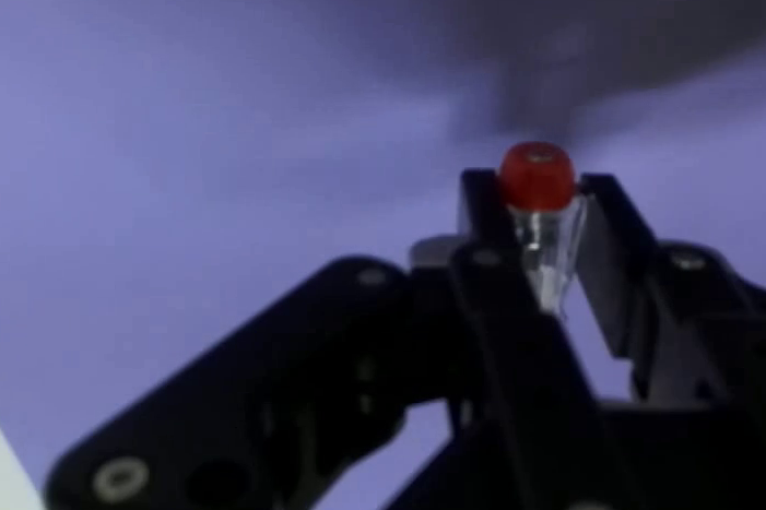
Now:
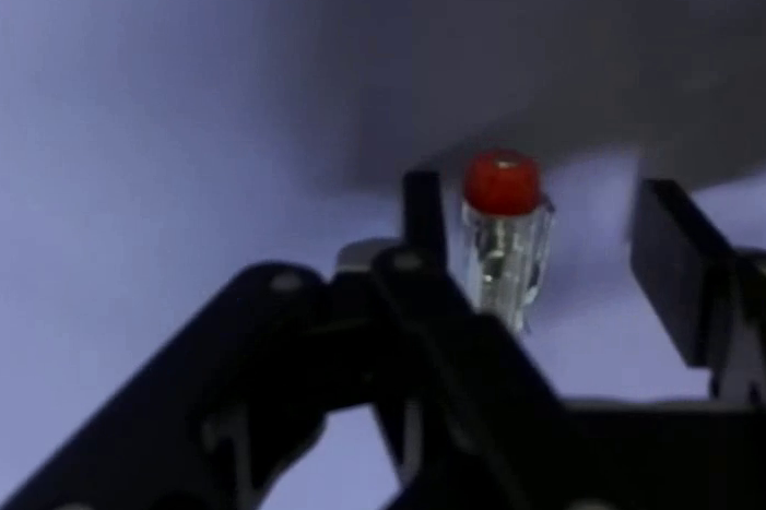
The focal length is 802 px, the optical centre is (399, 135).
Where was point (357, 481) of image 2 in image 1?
hidden
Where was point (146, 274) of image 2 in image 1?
[297, 204]
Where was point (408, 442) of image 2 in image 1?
on the gripper
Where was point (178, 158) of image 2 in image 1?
[329, 109]
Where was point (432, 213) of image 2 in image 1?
on the gripper
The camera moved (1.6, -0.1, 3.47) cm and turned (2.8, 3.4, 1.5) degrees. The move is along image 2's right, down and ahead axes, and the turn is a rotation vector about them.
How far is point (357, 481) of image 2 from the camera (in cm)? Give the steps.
Match in image 1: hidden, so can't triangulate
Depth ≈ 20.2 cm
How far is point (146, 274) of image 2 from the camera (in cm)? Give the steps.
Match in image 1: (297, 204)
Lens distortion: small
Corrected for the turn = (297, 204) rotated by (-2.8, -3.4, -1.5) degrees = (250, 248)
Shift in x = 250 - 146 = 104 px
Pixels from centre = 250 - 399 = -149 px
Depth = (focal length · move right - pixels from centre · move ahead) / shift = (802 · 1.6 - (-149) · 3.47) / 104 = (1283.2 - (-517.03)) / 104 = 1800.23 / 104 = 17.3 cm
